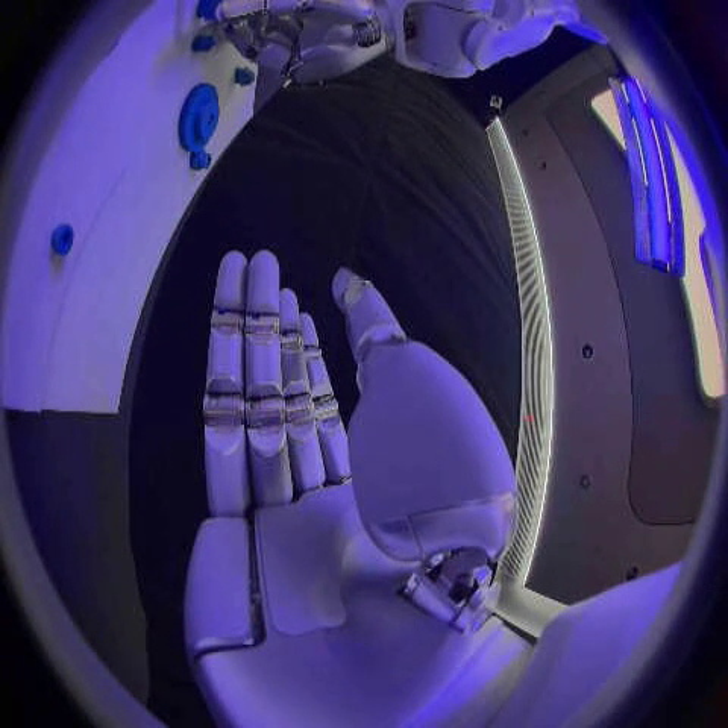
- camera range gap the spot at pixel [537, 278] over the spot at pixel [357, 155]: 42.3cm
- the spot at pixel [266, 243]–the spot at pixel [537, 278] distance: 171.3cm
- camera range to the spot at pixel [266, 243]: 50.9cm
